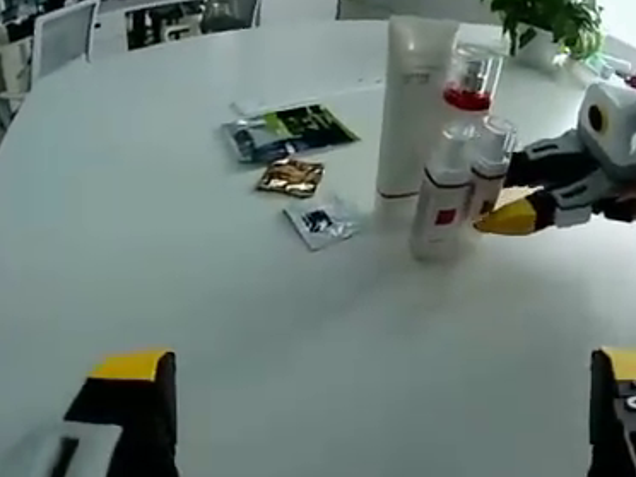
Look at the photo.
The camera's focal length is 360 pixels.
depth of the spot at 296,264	11.8 inches
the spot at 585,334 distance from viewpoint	9.1 inches
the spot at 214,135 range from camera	17.8 inches
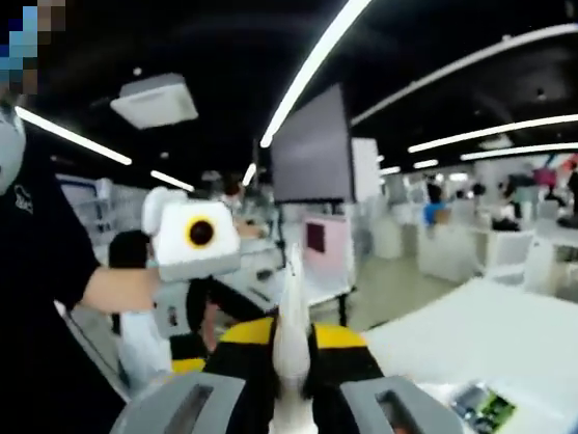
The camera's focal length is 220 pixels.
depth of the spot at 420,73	81.3 inches
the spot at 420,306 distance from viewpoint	74.6 inches
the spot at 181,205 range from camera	6.3 inches
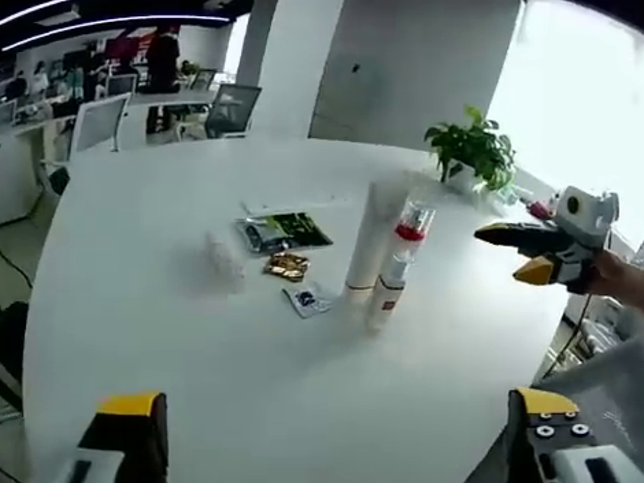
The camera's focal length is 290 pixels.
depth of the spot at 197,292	14.7 inches
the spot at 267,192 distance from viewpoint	26.9 inches
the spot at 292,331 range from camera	13.9 inches
